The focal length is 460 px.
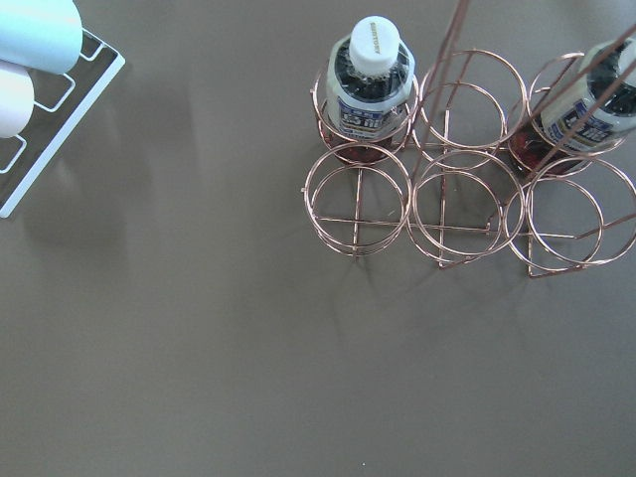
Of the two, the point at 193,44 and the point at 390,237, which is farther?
the point at 193,44

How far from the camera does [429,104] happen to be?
0.498 m

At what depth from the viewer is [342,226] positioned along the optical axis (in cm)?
48.3

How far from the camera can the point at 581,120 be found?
1.058ft

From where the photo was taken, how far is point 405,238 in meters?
0.477

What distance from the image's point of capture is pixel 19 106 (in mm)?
428

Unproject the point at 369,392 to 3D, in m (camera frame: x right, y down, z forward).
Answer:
(0.050, 0.148, 0.455)

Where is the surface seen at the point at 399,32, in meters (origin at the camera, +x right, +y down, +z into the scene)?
(0.090, -0.232, 0.512)

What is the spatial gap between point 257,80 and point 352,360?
0.318m

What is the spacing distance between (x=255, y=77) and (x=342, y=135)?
0.606ft

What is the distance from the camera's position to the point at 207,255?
48.8 cm

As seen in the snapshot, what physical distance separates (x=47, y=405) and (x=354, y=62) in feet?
1.481

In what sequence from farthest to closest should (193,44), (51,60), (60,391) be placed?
(193,44) → (60,391) → (51,60)

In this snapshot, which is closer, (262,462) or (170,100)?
(262,462)

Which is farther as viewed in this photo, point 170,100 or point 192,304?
point 170,100

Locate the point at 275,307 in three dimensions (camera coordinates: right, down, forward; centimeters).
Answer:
(-4.4, 6.8, 47.4)

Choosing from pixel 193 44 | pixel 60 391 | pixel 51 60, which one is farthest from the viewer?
pixel 193 44

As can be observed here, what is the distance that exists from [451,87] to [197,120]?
280 mm

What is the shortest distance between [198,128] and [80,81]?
14.8cm

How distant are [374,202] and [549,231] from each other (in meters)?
0.179

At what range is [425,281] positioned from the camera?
46.8 centimetres

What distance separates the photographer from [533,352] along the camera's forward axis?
1.477 feet

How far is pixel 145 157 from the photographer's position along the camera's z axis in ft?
1.671
